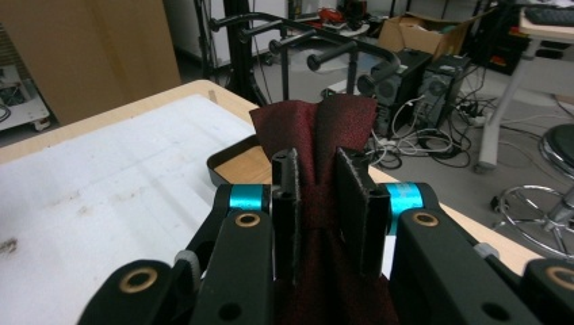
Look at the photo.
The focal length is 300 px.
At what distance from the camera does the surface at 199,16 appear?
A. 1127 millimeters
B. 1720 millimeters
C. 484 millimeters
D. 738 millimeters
A. 1127 millimeters
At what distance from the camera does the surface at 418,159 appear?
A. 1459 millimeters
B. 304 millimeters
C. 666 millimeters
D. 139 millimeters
A. 1459 millimeters
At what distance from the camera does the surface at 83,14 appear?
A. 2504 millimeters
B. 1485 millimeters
B. 1485 millimeters
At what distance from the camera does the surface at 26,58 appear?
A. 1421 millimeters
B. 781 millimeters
A. 1421 millimeters
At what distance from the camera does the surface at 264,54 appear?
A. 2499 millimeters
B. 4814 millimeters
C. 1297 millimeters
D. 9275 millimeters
A. 2499 millimeters
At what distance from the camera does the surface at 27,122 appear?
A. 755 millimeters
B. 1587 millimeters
B. 1587 millimeters
